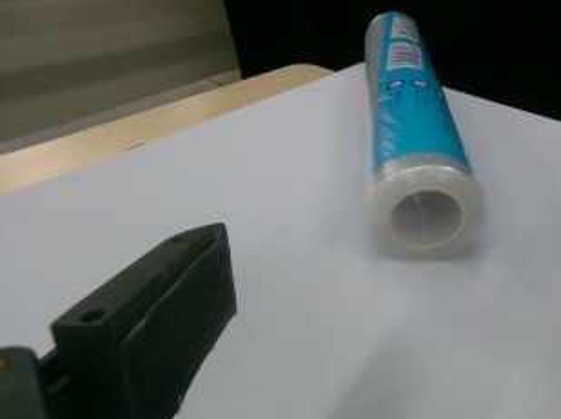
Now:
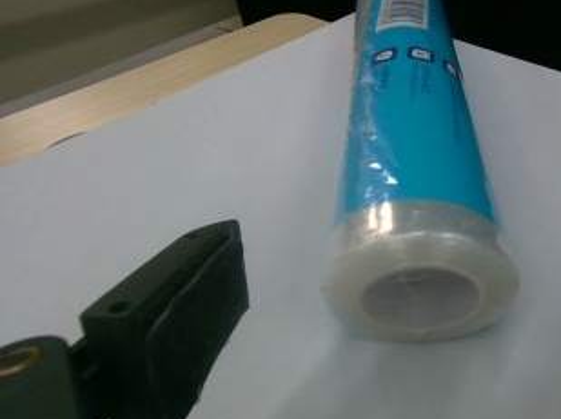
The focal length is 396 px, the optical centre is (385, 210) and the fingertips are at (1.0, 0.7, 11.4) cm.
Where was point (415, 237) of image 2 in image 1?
[424, 169]
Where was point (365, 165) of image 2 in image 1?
[389, 140]
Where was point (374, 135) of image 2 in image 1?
[394, 124]
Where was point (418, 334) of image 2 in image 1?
[424, 250]
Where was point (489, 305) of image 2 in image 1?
[468, 224]
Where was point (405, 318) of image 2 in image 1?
[416, 236]
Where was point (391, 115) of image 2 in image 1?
[404, 114]
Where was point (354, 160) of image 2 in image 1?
[380, 139]
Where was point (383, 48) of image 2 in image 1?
[395, 79]
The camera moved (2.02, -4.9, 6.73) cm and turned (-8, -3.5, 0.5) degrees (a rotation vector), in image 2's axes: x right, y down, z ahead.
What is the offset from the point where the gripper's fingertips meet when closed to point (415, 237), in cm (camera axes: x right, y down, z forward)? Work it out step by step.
In image 1: (424, 169)
Lens distortion: small
Corrected for the turn = (424, 169) rotated by (8, 3.5, -0.5) degrees = (449, 111)
Disparity in y = 111 - 237 = -126 px
Pixels from centre = 111 - 210 = -99 px
Depth = (focal length · move down - pixels from centre · move ahead) / disparity = (396 · (-4.9) - (-99) · 6.73) / (-126) = (-1940.4 - (-666.27)) / (-126) = -1274.13 / (-126) = 10.1 cm
Right of the camera = (x - centre x) · depth / focal length = (415 - 385) · 10.1 / 396 = 0.8 cm
Down from the camera = (y - centre y) · depth / focal length = (237 - 210) · 10.1 / 396 = 0.7 cm
Offset = (right, down, depth) - fingertips = (0.8, 0.7, 10.1) - (1.0, 0.7, 11.4) = (-0.2, 0.0, -1.3) cm
If I closed now, would that point be between the fingertips? yes
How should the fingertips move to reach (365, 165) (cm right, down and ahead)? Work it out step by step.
In image 1: (389, 140)
Lens distortion: small
Corrected for the turn = (389, 140) rotated by (8, 3.5, -0.5) degrees = (413, 81)
Disparity in y = 81 - 165 = -84 px
Pixels from centre = 81 - 210 = -129 px
Depth = (focal length · move down - pixels from centre · move ahead) / disparity = (396 · (-4.9) - (-129) · 6.73) / (-84) = (-1940.4 - (-868.17)) / (-84) = -1072.23 / (-84) = 12.8 cm
Right of the camera = (x - centre x) · depth / focal length = (365 - 385) · 12.8 / 396 = -0.6 cm
Down from the camera = (y - centre y) · depth / focal length = (165 - 210) · 12.8 / 396 = -1.5 cm
Offset = (right, down, depth) - fingertips = (-0.6, -1.5, 12.8) - (1.0, 0.7, 11.4) = (-1.6, -2.2, 1.4) cm
If I closed now, would that point be between the fingertips? no
